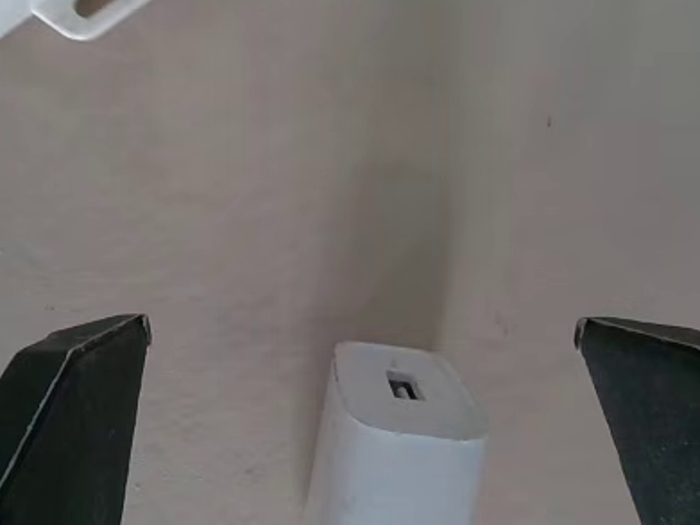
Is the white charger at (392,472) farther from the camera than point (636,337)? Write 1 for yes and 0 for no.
1
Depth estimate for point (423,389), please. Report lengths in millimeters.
Approximately 130 mm.
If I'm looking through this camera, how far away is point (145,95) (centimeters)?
Approximately 12.5 cm.
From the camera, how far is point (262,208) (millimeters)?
Approximately 134 mm.
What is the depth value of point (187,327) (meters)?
Approximately 0.137 m.
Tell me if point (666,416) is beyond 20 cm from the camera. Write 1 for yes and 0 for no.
0
